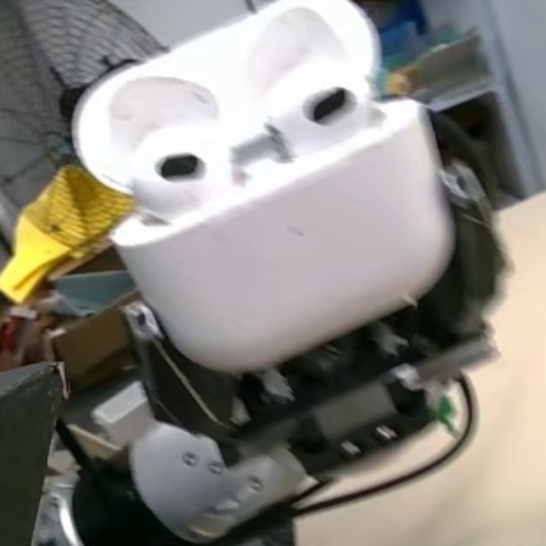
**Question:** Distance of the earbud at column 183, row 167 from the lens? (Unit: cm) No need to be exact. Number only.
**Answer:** 11

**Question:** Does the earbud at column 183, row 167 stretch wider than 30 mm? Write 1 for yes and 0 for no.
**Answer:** 0

